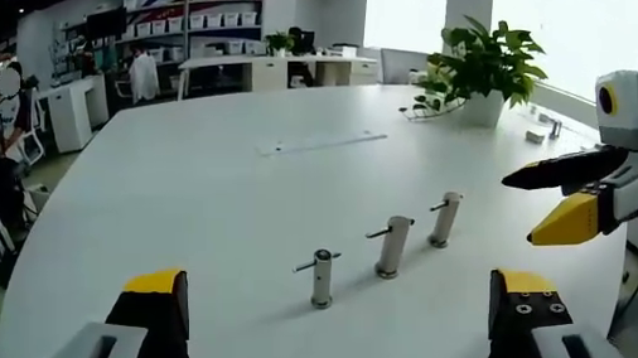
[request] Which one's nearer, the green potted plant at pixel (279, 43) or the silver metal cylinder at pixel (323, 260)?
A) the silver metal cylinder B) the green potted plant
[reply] A
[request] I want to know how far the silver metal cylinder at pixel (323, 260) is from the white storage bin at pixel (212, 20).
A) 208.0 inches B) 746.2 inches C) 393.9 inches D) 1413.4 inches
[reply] A
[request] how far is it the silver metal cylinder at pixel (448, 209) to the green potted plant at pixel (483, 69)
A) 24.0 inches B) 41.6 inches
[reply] A
